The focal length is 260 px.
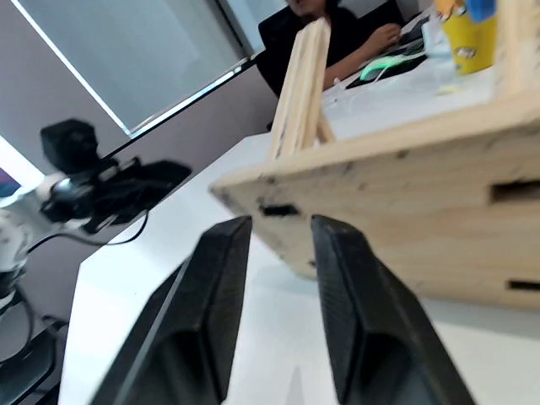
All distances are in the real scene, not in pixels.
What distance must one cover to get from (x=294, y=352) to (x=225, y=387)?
0.159 meters

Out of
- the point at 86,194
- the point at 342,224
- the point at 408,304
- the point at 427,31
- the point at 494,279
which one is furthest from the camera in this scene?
the point at 427,31

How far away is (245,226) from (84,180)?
235 mm

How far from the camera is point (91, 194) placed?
23.7cm

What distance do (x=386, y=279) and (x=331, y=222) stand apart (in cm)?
2.8

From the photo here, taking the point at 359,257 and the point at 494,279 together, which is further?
the point at 494,279

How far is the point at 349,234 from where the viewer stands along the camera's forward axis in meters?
0.074

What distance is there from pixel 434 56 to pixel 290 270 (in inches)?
26.16

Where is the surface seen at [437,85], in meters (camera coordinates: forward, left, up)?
(0.482, -0.308, 0.244)

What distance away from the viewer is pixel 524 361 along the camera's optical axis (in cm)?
13.3

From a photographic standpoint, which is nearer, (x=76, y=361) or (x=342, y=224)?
(x=342, y=224)

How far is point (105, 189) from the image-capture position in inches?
9.40

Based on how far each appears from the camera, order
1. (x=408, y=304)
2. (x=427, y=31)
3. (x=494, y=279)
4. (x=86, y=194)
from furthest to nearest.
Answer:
(x=427, y=31) → (x=86, y=194) → (x=494, y=279) → (x=408, y=304)

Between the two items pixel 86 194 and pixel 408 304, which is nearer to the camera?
pixel 408 304

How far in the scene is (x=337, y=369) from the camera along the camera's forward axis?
0.067 m

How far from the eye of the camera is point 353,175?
117 millimetres

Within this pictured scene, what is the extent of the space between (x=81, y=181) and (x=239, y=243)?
0.243 metres

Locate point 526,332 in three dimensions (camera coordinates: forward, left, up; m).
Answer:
(0.142, -0.144, -0.066)

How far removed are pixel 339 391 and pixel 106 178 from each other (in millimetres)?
263

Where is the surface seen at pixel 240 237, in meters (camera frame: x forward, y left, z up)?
(0.078, 0.010, -0.007)

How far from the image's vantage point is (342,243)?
7.0cm

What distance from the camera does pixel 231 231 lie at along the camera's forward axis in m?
0.075

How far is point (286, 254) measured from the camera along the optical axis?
0.771 feet
